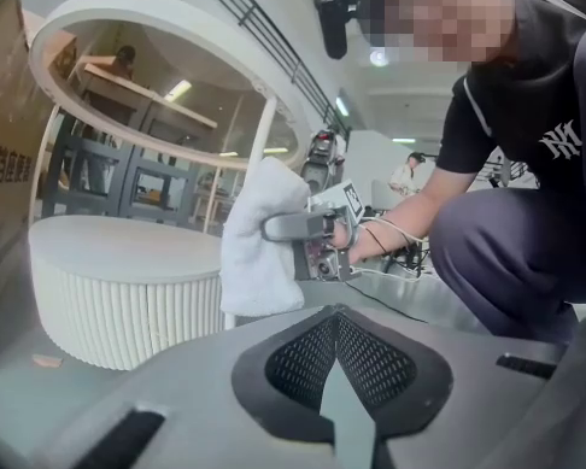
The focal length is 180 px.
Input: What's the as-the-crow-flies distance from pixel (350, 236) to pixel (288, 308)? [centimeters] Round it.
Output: Approximately 13 centimeters.
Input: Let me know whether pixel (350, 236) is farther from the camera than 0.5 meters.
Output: Nope.
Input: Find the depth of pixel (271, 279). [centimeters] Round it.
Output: Approximately 18 centimeters.
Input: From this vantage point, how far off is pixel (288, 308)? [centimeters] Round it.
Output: Approximately 18 centimeters.
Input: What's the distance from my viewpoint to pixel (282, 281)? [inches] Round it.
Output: Approximately 7 inches.
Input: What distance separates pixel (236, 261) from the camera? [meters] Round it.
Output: Approximately 0.16 meters.
